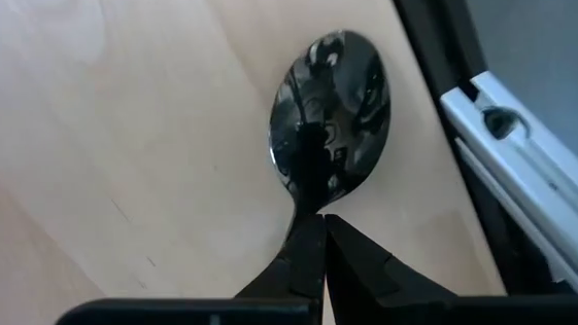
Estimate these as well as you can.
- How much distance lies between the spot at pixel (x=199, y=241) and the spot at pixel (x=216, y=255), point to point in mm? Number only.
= 9
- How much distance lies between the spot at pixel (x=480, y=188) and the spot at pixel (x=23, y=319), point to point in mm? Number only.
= 184
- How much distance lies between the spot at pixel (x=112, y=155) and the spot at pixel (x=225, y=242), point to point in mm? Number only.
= 50
